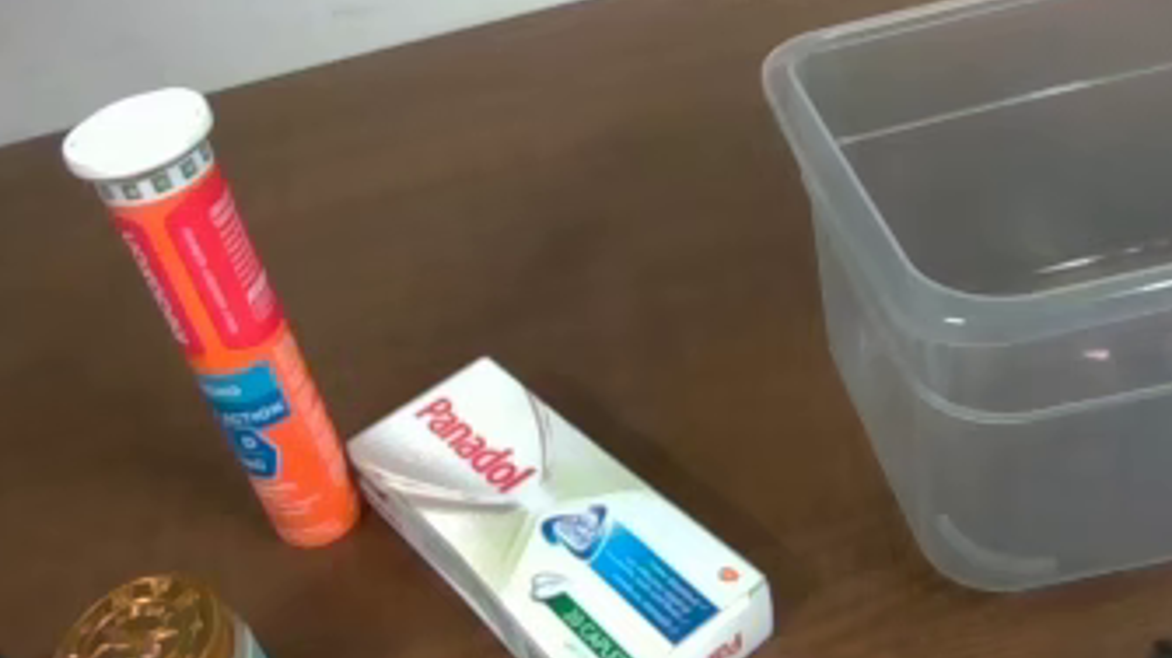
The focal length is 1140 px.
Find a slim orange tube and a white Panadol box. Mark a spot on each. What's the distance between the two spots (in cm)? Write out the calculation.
Slim orange tube: at (138, 148), depth ≈ 25.5 cm
White Panadol box: at (620, 600), depth ≈ 26.7 cm
Difference across the image ≈ 15.1 cm
Depth difference = 26.7 − 25.5 = 1.2 cm
Total distance = √(difference across the image² + depth difference²) = √(15.1² + 1.2²) = 15.1 cm
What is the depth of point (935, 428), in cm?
23.7
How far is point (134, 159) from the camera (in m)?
0.25
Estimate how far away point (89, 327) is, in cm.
44.5
